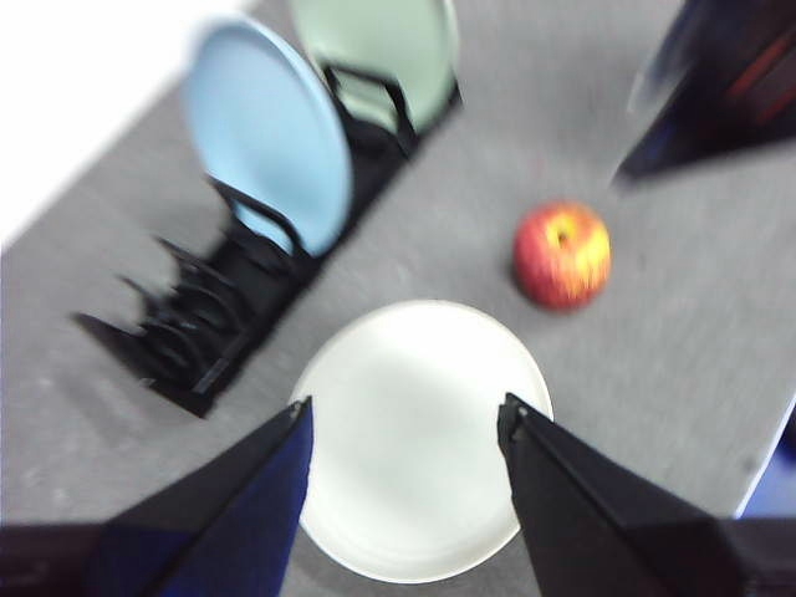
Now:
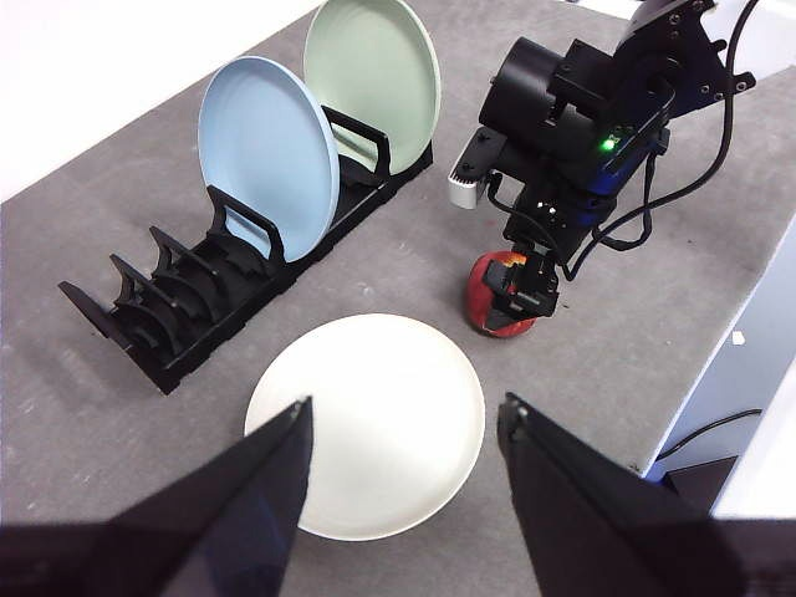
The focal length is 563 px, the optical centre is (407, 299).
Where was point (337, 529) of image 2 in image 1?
[393, 568]
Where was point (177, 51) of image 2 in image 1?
[169, 25]
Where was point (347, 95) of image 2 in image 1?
[349, 36]
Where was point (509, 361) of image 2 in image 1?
[577, 341]
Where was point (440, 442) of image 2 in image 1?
hidden
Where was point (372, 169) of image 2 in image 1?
[392, 124]
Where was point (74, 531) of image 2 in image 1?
on the gripper
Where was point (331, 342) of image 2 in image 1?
[366, 343]
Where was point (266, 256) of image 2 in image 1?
[284, 248]
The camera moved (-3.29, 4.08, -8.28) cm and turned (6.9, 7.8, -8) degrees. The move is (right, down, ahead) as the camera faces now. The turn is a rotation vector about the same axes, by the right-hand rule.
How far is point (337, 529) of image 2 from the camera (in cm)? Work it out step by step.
In image 1: (393, 568)
Lens distortion: small
Corrected for the turn = (393, 568) rotated by (-6.9, -7.8, 8) degrees = (266, 652)
Shift in y = 652 - 529 = 123 px
Pixels from centre = 652 - 299 = 353 px
Depth = (focal length * move down - pixels from centre * move ahead) / shift = (563 * 4.08 - 353 * (-8.28)) / 123 = (2297.04 - (-2922.84)) / 123 = 5219.88 / 123 = 42.4 cm
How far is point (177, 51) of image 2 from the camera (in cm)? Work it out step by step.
In image 1: (169, 25)
Lens distortion: small
Corrected for the turn = (169, 25) rotated by (-6.9, -7.8, 8) degrees = (126, 55)
Shift in x = 126 - 177 = -51 px
Pixels from centre = 126 - 407 = -281 px
Depth = (focal length * move right - pixels from centre * move ahead) / shift = (563 * (-3.29) - (-281) * (-8.28)) / (-51) = (-1852.27 - 2326.68) / (-51) = -4178.95 / (-51) = 81.9 cm
